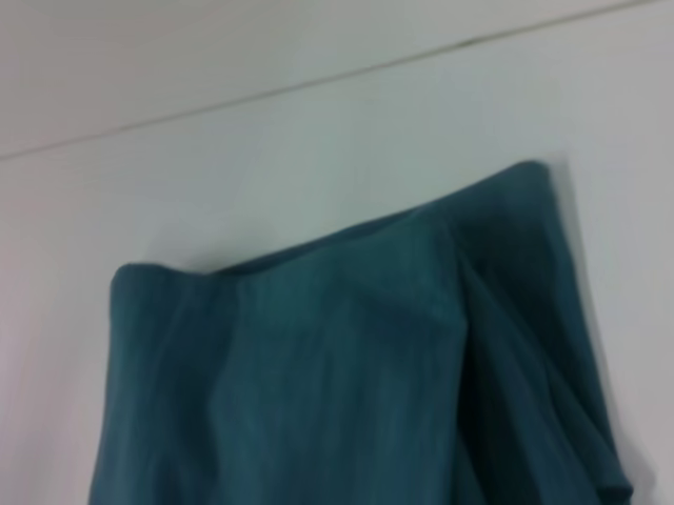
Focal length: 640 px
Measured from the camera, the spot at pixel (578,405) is 252 mm away.
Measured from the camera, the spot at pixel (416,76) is 365 mm away.
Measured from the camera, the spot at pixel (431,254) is 278 mm away.
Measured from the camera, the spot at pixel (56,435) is 417 mm away.
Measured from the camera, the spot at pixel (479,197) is 306 mm away.
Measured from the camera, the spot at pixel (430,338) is 261 mm away.
